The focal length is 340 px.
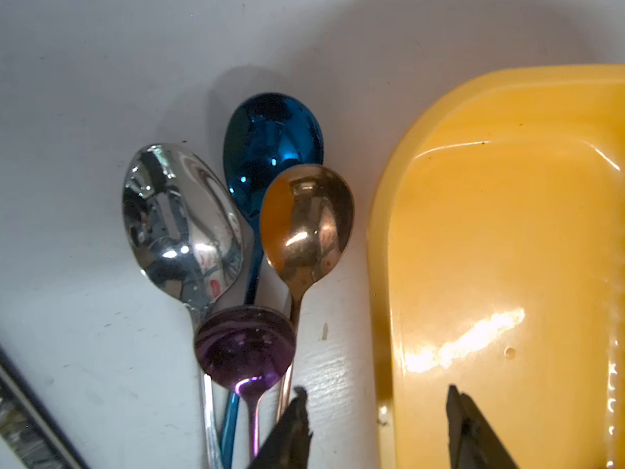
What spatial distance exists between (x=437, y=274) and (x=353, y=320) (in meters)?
0.047

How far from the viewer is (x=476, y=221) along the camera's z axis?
0.159m

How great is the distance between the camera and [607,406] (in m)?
0.177

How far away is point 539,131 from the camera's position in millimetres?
149

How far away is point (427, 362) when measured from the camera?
174 millimetres

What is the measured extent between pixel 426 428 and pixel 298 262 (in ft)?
0.374

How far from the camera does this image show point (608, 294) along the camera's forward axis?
0.546 ft

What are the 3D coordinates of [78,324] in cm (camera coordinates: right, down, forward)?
(-9.6, 3.5, 17.1)

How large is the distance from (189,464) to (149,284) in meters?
0.083

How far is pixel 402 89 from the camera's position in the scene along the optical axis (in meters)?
0.152

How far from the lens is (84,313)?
170 millimetres

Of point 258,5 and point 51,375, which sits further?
point 51,375

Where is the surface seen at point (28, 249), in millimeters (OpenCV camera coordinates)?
(-112, 5, 165)

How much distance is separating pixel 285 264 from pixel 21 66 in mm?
123

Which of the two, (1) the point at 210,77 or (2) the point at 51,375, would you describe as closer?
(1) the point at 210,77

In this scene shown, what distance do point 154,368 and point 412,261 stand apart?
12.6cm

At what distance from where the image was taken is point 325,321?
171 mm

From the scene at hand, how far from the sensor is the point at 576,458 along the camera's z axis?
0.182m

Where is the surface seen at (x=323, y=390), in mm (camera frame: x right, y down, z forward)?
(7, 72, 177)

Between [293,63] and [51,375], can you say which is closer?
[293,63]

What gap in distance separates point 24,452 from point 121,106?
0.138 meters
